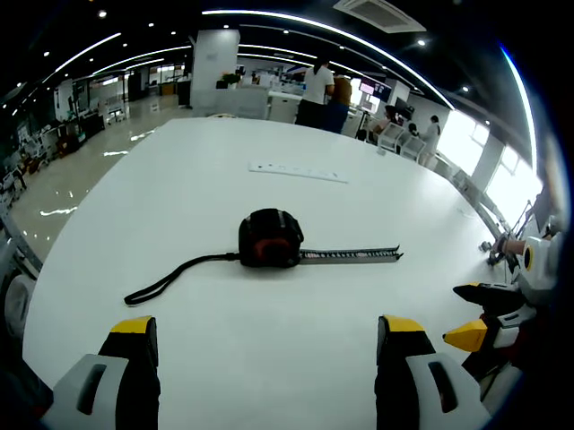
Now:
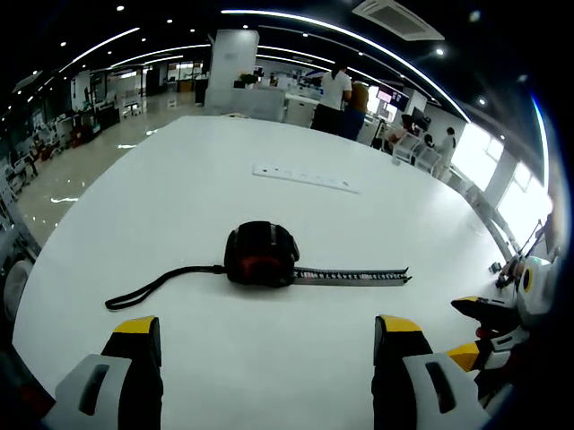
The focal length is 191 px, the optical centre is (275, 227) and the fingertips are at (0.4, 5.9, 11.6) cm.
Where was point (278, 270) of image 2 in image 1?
[287, 251]
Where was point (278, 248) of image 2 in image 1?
[287, 230]
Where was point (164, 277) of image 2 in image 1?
[181, 268]
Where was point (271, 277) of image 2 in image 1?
[281, 257]
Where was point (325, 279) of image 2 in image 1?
[326, 258]
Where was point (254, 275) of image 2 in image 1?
[266, 257]
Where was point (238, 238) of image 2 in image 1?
[251, 225]
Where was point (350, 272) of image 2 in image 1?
[347, 252]
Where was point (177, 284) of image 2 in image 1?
[194, 273]
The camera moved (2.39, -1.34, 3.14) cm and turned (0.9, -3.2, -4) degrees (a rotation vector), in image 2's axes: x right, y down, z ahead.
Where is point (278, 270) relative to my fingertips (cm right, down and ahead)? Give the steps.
In image 1: (287, 251)
Lens distortion: small
Corrected for the turn = (287, 251) rotated by (-0.9, 3.2, 4) degrees = (296, 255)
Disparity in x = 296 − 278 = 18 px
Pixels from centre = 296 − 275 = 21 px
Depth = (focal length × move right − pixels from centre × move ahead) / disparity = (191 × 2.39 − 21 × 3.14) / 18 = (456.49 − 65.94) / 18 = 390.55 / 18 = 21.7 cm
Right of the camera ≈ 0.3 cm
Down from the camera ≈ 5.1 cm
Offset = (right, down, depth) − fingertips = (0.3, 5.1, 21.7) − (0.4, 5.9, 11.6) = (-0.1, -0.8, 10.1) cm
Would closing now pinch that exact spot? no
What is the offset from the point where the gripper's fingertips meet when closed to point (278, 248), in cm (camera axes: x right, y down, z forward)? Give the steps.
In image 1: (287, 230)
Lens distortion: small
Corrected for the turn = (287, 230) rotated by (-0.9, 3.2, 4) degrees = (297, 234)
Disparity in x = 297 − 278 = 19 px
Pixels from centre = 297 − 275 = 22 px
Depth = (focal length × move right − pixels from centre × move ahead) / disparity = (191 × 2.39 − 22 × 3.14) / 19 = (456.49 − 69.08) / 19 = 387.41 / 19 = 20.4 cm
Right of the camera = (x − centre x) × depth / focal length = (278 − 275) × 20.4 / 191 = 0.3 cm
Down from the camera = (y − centre y) × depth / focal length = (248 − 227) × 20.4 / 191 = 2.2 cm
Offset = (right, down, depth) − fingertips = (0.3, 2.2, 20.4) − (0.4, 5.9, 11.6) = (-0.1, -3.7, 8.8) cm
Would closing now pinch that exact spot? no
